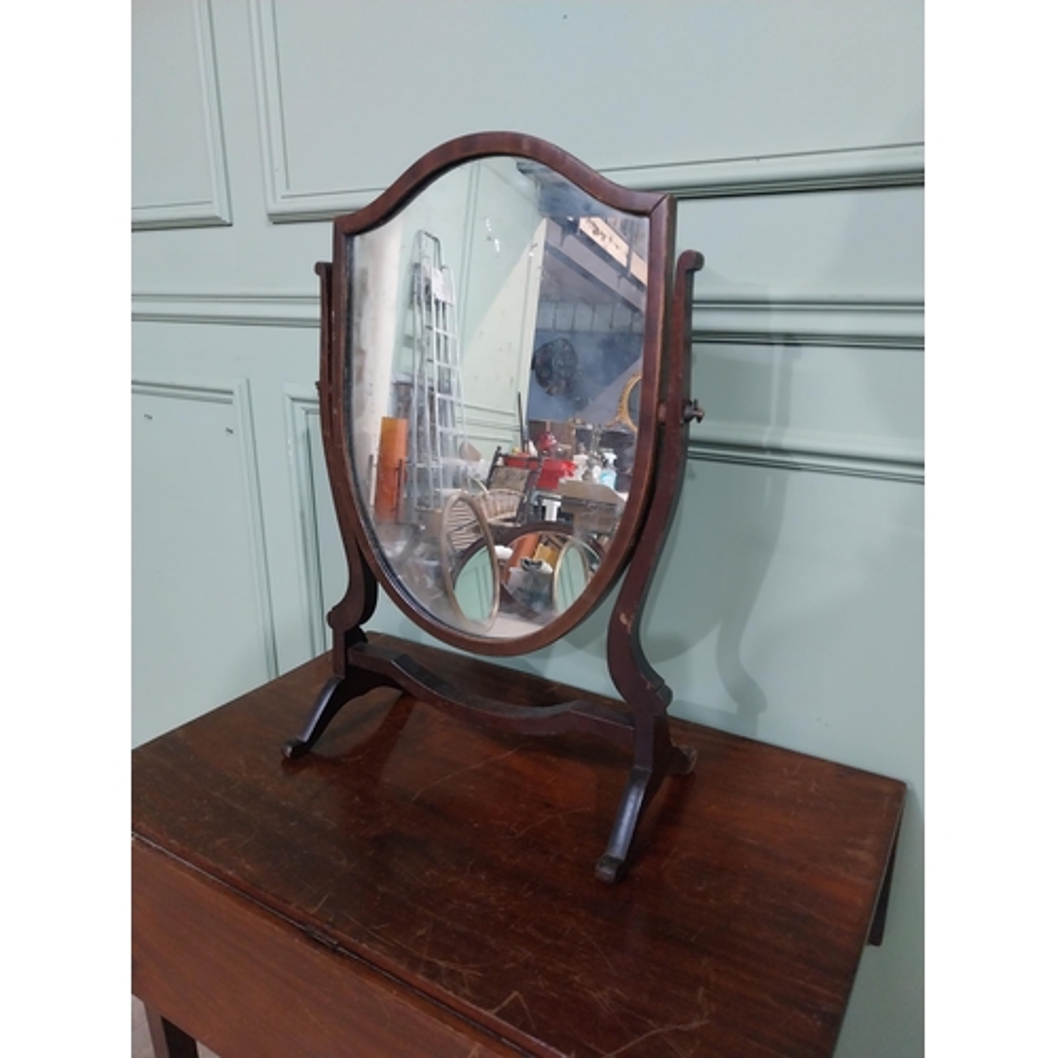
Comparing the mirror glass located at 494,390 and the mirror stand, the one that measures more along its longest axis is the mirror stand.
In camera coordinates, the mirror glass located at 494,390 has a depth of 789 mm.
